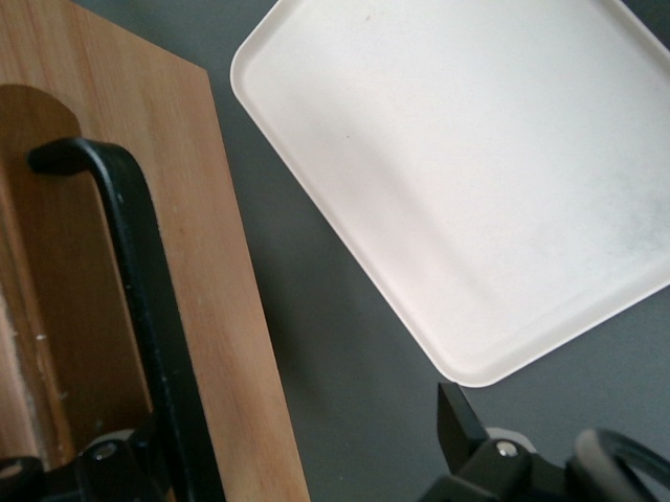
<question>Need the closer of the spot at <74, 16> and the spot at <203, 135> to the camera.</question>
<answer>spot at <74, 16></answer>
<question>Which is closer to where the photo was taken from, the spot at <394, 311> or the spot at <555, 126>?</question>
<answer>spot at <555, 126></answer>
<question>the depth at the spot at <474, 307> in centimetres? Leave out the unit.</question>
<answer>34.3</answer>
